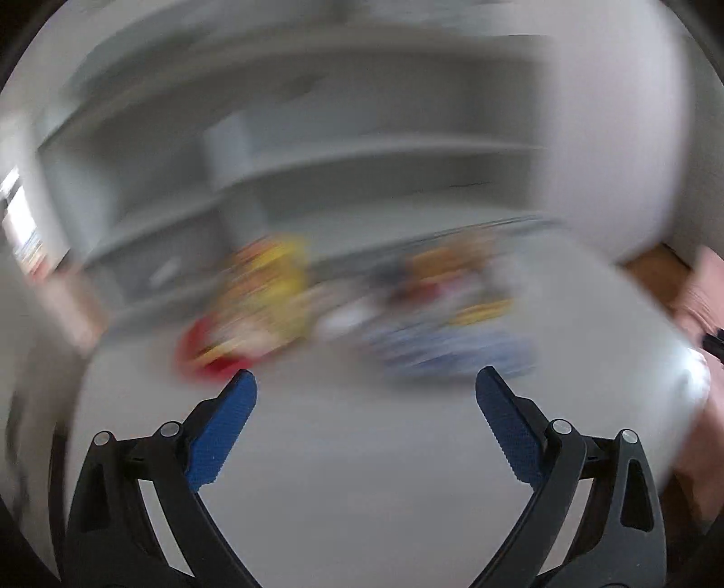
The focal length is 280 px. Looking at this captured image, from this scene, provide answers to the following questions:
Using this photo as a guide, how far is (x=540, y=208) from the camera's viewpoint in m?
0.432

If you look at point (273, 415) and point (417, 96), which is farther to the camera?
point (417, 96)

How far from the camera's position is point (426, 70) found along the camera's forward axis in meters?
0.358

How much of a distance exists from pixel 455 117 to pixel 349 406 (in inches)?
19.91

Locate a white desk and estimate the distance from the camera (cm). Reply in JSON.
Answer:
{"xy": [362, 474], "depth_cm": 15.6}

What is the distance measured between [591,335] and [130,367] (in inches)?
19.88

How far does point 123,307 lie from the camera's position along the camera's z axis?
30.5 centimetres

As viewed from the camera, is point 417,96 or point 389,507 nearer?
point 389,507

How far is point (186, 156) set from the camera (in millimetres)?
330

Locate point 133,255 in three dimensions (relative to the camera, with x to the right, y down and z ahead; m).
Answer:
(-0.304, -0.050, 0.274)

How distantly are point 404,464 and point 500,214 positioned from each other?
1.371 feet

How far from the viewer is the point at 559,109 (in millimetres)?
481

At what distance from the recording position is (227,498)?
13.8 cm

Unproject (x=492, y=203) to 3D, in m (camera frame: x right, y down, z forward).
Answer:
(0.241, -0.165, 0.458)

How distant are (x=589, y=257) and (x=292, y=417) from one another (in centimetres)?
44.2

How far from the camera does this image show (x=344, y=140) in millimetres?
379

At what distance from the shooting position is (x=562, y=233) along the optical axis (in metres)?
0.373

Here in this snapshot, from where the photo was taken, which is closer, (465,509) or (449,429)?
(465,509)
